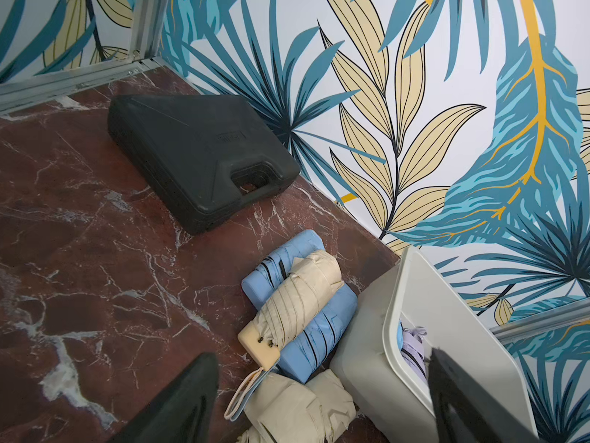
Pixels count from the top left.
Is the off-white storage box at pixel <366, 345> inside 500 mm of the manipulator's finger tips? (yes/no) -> Yes.
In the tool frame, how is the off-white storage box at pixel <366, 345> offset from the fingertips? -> 57 mm right / 183 mm down / 148 mm forward.
